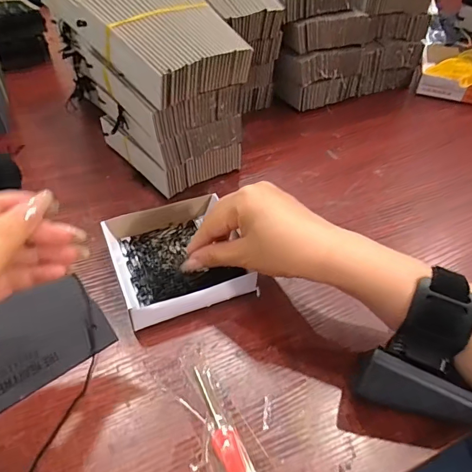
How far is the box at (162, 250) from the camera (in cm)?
35.2
